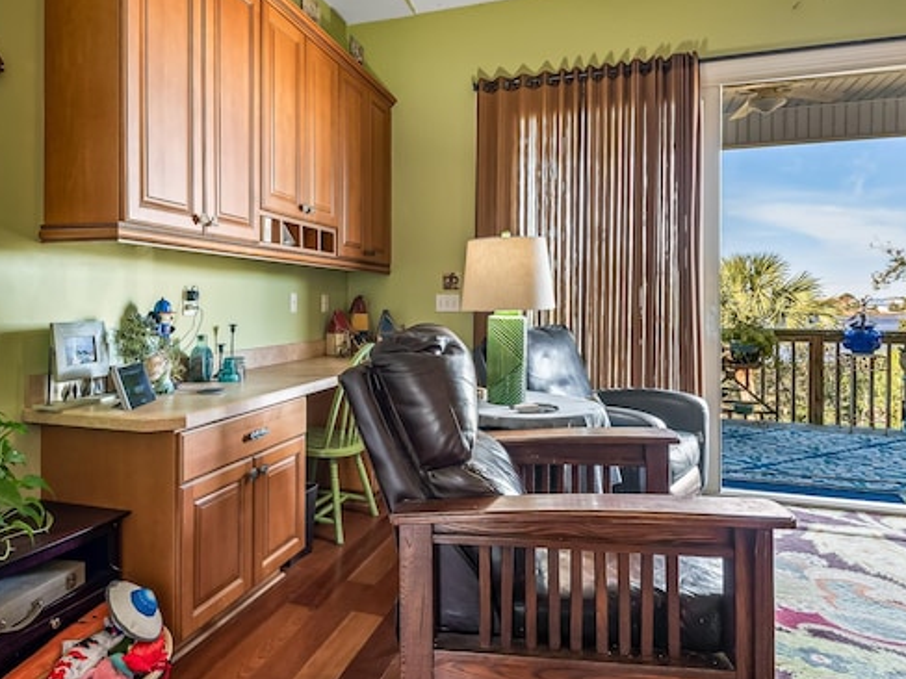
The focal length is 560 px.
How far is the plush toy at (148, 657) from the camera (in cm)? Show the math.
Opposite edges: (124, 663), (168, 650)
Actual size ≈ 12.3 cm
Apparent size = sqrt((168 - 124)^2 + (663 - 650)^2) = 46 px
Distance = focal length * actual size / apparent size = 560 * 12.3 / 46 = 149.7 cm
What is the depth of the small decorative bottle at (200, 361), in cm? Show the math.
Opposite edges: (200, 334), (200, 382)
Actual size ≈ 20.7 cm
Apparent size = 382 - 334 = 48 px
Distance = focal length * actual size / apparent size = 560 * 20.7 / 48 = 241.5 cm
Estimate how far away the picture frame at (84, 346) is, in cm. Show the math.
Opposite edges: (80, 320), (80, 380)
Actual size ≈ 20.2 cm
Apparent size = 380 - 320 = 60 px
Distance = focal length * actual size / apparent size = 560 * 20.2 / 60 = 188.5 cm
